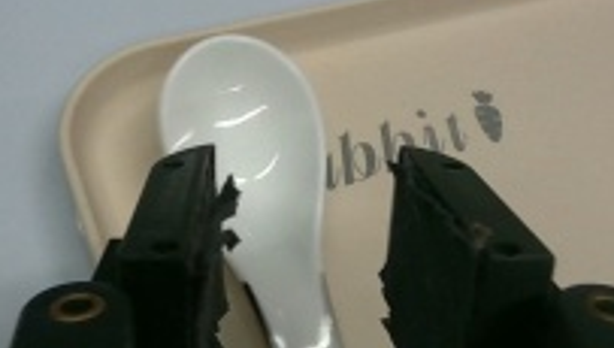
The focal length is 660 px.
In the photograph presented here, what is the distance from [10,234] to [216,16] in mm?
100

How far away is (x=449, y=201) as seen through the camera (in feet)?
0.293

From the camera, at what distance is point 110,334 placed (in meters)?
0.065

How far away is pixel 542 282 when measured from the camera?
7.7cm

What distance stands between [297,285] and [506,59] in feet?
0.377

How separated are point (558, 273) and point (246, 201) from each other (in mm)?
84

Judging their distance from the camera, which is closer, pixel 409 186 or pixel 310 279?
pixel 409 186

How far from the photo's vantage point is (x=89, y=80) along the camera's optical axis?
17.1 centimetres

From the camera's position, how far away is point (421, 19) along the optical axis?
0.225 m

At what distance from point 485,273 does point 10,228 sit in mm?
125

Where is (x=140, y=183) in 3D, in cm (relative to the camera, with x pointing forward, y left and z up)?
(16.8, 4.4, -0.2)

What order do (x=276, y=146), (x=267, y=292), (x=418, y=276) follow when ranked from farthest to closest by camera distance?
1. (x=276, y=146)
2. (x=267, y=292)
3. (x=418, y=276)

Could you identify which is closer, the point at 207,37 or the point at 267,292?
the point at 267,292

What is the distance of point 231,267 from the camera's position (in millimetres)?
160

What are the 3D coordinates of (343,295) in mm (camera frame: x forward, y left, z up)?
(163, -8, -30)

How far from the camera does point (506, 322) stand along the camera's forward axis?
7.9 centimetres

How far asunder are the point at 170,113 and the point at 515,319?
11.8cm

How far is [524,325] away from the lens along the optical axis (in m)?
0.079

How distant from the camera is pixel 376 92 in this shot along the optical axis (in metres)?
0.205

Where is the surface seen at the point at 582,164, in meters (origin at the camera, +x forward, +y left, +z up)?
(0.203, -0.081, 0.003)

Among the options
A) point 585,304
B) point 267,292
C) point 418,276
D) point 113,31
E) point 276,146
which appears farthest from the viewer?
point 113,31

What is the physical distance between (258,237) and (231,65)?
0.051 metres
